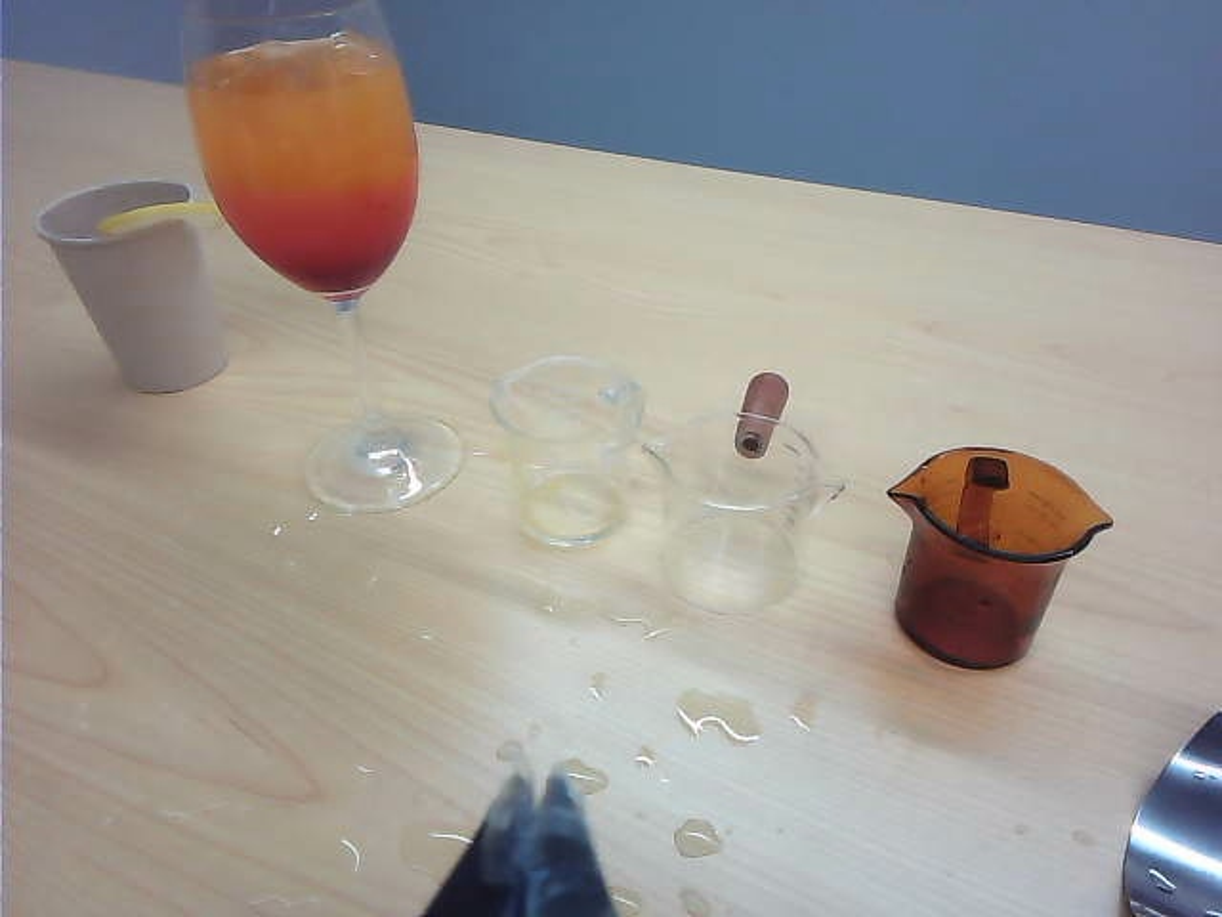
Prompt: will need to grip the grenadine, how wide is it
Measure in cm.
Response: 6.4 centimeters.

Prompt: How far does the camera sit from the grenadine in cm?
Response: 30.1 centimeters.

